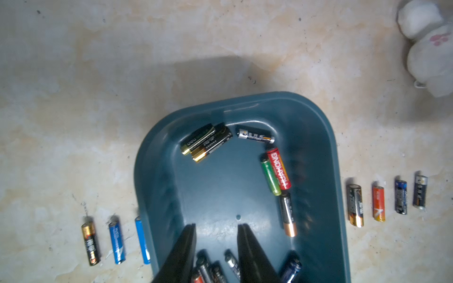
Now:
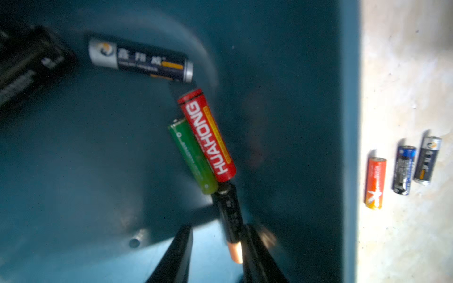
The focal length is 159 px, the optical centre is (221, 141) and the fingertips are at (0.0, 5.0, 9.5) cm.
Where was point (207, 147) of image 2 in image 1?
[279, 172]
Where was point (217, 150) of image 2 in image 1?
[283, 174]
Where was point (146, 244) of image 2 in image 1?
[243, 218]
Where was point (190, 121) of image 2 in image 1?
[272, 160]
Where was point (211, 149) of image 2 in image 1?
[280, 173]
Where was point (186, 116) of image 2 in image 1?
[270, 158]
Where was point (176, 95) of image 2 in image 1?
[266, 149]
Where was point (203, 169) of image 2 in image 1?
[275, 182]
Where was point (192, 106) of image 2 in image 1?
[274, 154]
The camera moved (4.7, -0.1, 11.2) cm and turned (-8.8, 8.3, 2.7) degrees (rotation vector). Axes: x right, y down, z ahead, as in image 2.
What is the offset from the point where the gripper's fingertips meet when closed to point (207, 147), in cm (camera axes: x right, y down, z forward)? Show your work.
Match in image 1: (279, 172)
Lens distortion: small
Without the rotation = (279, 172) rotated by (8.8, -8.3, -2.7) degrees = (254, 144)
Parallax in x = 254 - 207 = 47 px
Pixels from centre = 254 - 221 = 33 px
Depth = (focal length * move right - pixels from centre * move ahead) / parallax = (159 * 4.7 - 33 * 11.2) / 47 = (747.3 - 369.6) / 47 = 377.7 / 47 = 8.0 cm
Right of the camera = (x - centre x) * depth / focal length = (207 - 221) * 8.0 / 159 = -0.7 cm
Down from the camera = (y - centre y) * depth / focal length = (147 - 141) * 8.0 / 159 = 0.3 cm
From the fingertips = (right, down, depth) - fingertips = (-0.7, 0.3, 8.0) - (0.0, 5.0, 9.5) = (-0.7, -4.7, -1.5) cm
Between the fingers? no
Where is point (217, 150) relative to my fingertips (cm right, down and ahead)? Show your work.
Match in image 1: (283, 174)
Lens distortion: small
Without the rotation = (283, 174) rotated by (8.8, -8.3, -2.7) degrees = (258, 146)
Parallax in x = 258 - 217 = 41 px
Pixels from centre = 258 - 221 = 37 px
Depth = (focal length * move right - pixels from centre * move ahead) / parallax = (159 * 4.7 - 37 * 11.2) / 41 = (747.3 - 414.4) / 41 = 332.9 / 41 = 8.1 cm
Right of the camera = (x - centre x) * depth / focal length = (217 - 221) * 8.1 / 159 = -0.2 cm
Down from the camera = (y - centre y) * depth / focal length = (150 - 141) * 8.1 / 159 = 0.5 cm
From the fingertips = (right, down, depth) - fingertips = (-0.2, 0.5, 8.1) - (0.0, 5.0, 9.5) = (-0.2, -4.5, -1.4) cm
Between the fingers? no
